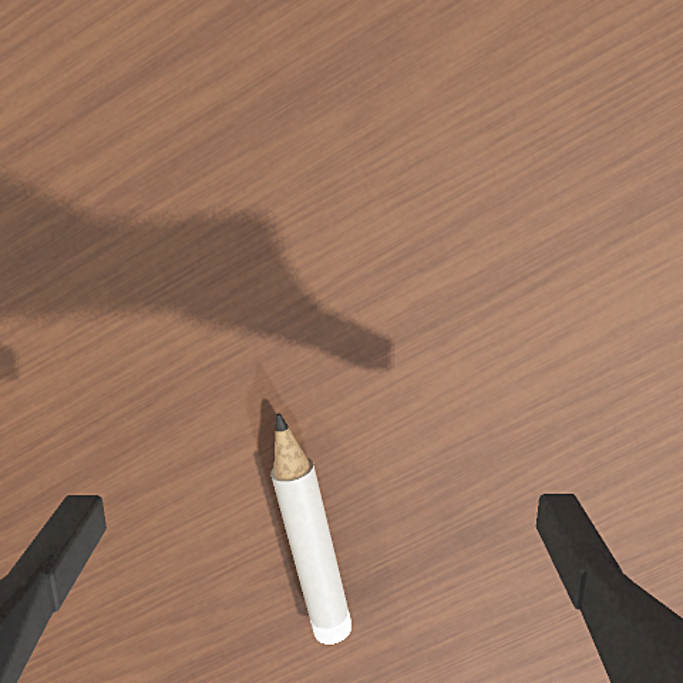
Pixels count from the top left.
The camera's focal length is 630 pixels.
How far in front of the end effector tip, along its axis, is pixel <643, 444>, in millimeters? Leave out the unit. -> 61
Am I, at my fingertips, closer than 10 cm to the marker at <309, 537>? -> yes
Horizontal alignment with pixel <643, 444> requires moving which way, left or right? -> right
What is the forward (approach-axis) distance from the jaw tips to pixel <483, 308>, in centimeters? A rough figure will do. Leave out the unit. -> 6
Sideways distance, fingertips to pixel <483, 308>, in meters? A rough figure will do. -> right by 0.05
